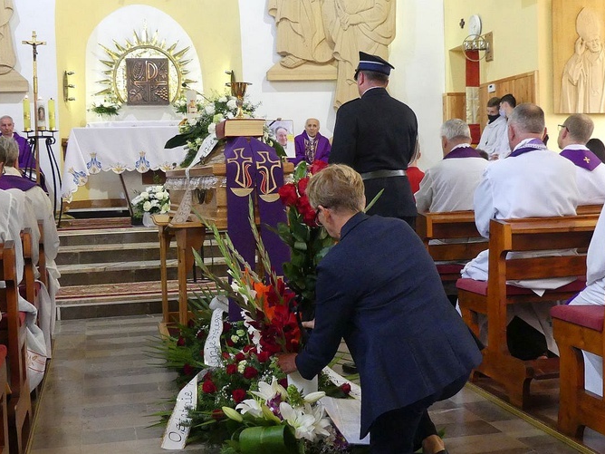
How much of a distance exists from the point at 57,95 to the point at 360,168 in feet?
25.0

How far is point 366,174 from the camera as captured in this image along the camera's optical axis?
4.87 metres

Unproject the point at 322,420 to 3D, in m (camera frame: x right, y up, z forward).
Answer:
(0.08, -0.80, 3.31)

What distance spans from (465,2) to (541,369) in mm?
8899

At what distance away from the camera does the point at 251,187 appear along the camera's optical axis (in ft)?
16.5

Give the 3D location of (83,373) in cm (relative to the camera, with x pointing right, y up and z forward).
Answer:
(-144, -96, 521)

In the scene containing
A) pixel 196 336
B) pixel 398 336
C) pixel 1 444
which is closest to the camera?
pixel 398 336

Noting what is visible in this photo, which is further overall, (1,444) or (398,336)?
(1,444)

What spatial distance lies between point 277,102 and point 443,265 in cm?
648

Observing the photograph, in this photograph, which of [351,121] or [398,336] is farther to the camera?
[351,121]

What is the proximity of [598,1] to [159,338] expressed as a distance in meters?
8.04

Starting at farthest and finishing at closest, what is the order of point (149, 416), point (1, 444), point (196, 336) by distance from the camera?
point (196, 336)
point (149, 416)
point (1, 444)

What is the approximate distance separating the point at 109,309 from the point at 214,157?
2405mm

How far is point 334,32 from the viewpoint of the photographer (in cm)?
1162

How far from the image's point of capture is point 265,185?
200 inches

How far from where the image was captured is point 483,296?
461 centimetres

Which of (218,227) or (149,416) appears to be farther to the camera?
(218,227)

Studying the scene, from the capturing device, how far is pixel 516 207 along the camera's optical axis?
4631mm

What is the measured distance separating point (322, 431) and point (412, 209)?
203cm

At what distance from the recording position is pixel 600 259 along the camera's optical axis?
145 inches

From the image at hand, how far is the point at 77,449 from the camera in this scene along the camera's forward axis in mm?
3800

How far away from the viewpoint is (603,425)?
356 cm

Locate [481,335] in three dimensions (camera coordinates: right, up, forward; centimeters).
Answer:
(112, -68, 499)
